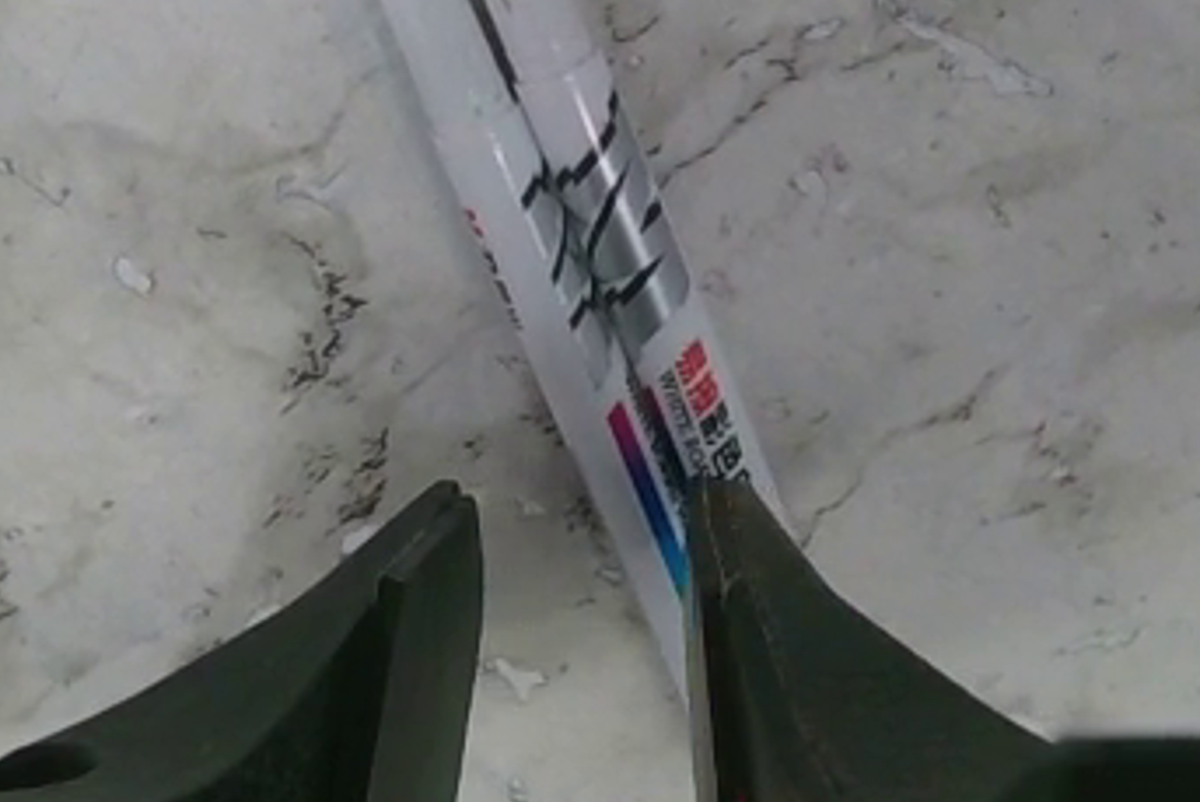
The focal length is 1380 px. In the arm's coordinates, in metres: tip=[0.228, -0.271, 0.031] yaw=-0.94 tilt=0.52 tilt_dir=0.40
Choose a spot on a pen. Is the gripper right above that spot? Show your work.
Pen: at (568, 92)
Going straight down, the gripper lands at: (570, 462)
Offset right in the picture ≈ 0.001 m
Offset up in the picture ≈ 0.044 m
Picture right, in the arm's axes = (cos(yaw), sin(yaw)) = (cos(-0.94), sin(-0.94)) = (0.590, -0.808)
Picture up, in the arm's axes = (-sin(yaw), cos(yaw)) = (0.808, 0.590)
Move = offset right · picture right + offset up · picture up = 0.001 · (0.590, -0.808) + 0.044 · (0.808, 0.590) = (0.036, 0.025) m
New position = tip + move = (0.228, -0.271) + (0.036, 0.025) = (0.264, -0.246) m
Length of the move = √(0.036² + 0.025²) = 0.044 m
Lined up (within 0.02 m)? 0.044 ≥ 0.02, so no
